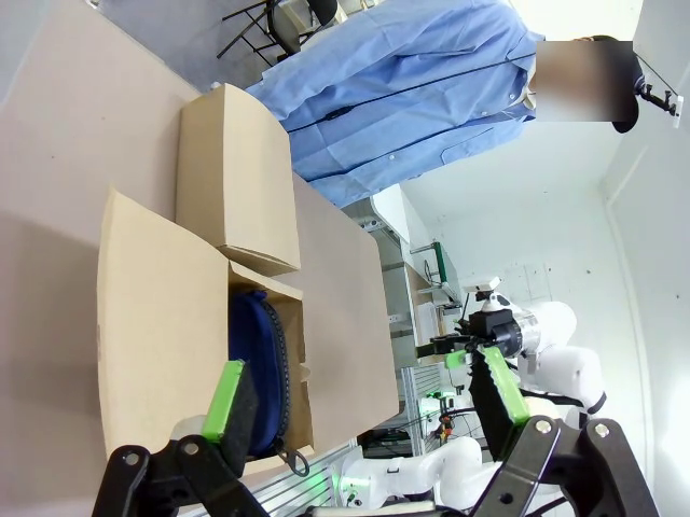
The pouch at [250, 349] is at a depth of 18.9 inches.
The direct distance between the pouch at [250, 349] and the box at [163, 324] works out to 7.7 inches.
Of the box at [163, 324] and pixel [662, 125], the camera is farther from pixel [662, 125].
Comparing pixel [233, 411] and pixel [597, 297], the smaller distance from the camera belongs to pixel [233, 411].
distance from pixel [319, 213] to pixel [520, 292] is roughly 121.8 inches
A string stretched from pixel [233, 411] to pixel [597, 297] would measure 151.5 inches.
The vector from pixel [399, 431] to pixel [662, 125] has a length of 119.2 inches.
